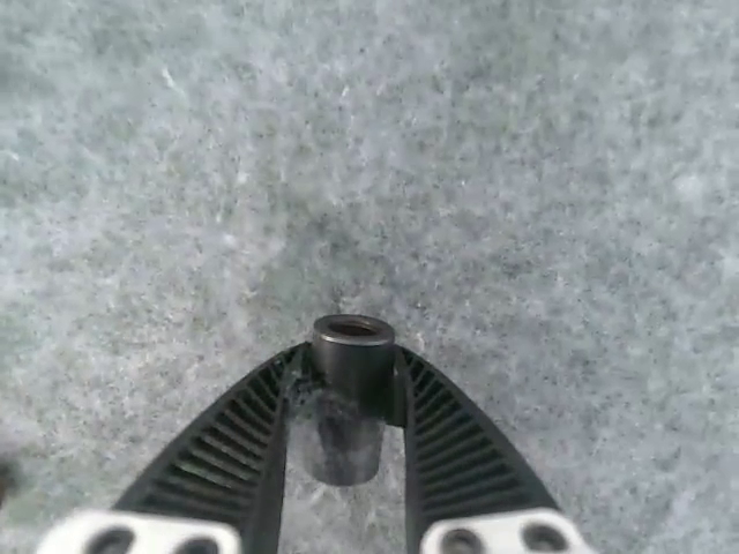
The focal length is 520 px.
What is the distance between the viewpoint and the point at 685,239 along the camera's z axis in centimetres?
14.6

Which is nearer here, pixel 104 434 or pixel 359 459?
pixel 359 459

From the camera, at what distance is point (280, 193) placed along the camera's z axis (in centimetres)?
14.6

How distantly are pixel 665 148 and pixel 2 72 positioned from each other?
0.189 metres

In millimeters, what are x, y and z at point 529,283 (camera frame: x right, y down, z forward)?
(42, 2, 146)

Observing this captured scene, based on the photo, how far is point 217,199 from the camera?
0.480ft

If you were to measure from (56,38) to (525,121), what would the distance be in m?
0.135

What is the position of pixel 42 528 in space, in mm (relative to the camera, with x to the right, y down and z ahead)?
(-95, 70, 145)

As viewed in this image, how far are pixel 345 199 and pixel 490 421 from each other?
7.4 centimetres

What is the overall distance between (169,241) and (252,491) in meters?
0.085

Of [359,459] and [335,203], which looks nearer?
[359,459]

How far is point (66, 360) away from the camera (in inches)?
5.76

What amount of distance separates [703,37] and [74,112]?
7.01 inches

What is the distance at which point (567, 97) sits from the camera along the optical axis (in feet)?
0.478

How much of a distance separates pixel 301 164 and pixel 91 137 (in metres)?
0.060

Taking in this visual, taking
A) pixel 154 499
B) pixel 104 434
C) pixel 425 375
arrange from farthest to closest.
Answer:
pixel 104 434 → pixel 425 375 → pixel 154 499

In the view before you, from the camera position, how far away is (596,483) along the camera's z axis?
0.146m

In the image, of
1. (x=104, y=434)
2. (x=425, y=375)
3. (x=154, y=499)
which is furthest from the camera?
(x=104, y=434)

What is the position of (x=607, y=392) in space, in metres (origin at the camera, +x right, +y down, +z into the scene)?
(0.064, 0.032, 0.146)

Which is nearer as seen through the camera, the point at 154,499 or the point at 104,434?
the point at 154,499

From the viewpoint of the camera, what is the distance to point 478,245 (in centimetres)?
14.6

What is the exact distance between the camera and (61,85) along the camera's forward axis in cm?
14.7

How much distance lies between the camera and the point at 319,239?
0.146 metres
